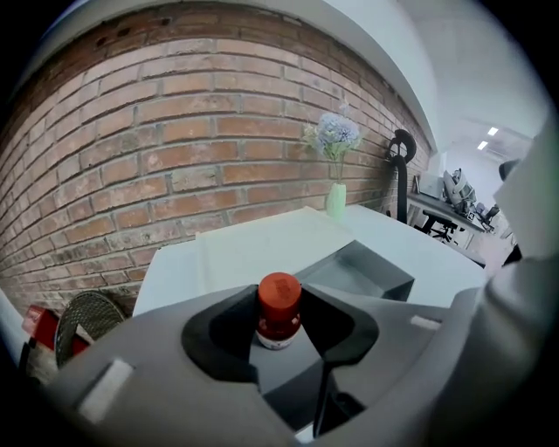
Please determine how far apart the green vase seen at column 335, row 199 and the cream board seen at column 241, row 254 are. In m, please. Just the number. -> 0.322
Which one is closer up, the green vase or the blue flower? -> blue flower
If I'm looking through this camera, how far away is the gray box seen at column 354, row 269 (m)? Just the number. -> 0.221
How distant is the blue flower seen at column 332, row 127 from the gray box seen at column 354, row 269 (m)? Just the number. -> 0.293
